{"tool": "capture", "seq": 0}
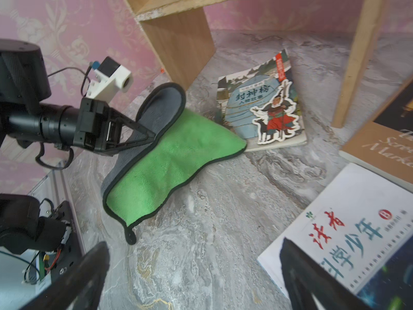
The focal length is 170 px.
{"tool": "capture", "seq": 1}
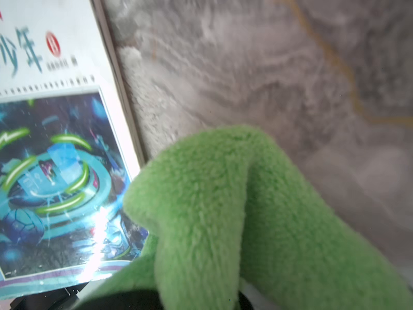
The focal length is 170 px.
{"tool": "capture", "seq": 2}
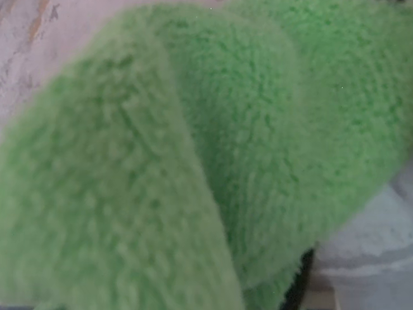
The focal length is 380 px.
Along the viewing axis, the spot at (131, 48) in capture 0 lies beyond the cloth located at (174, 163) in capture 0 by 31 cm.
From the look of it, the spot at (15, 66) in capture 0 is 18 cm from the camera.
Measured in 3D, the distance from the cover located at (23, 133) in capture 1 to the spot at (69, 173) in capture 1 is 4 cm.
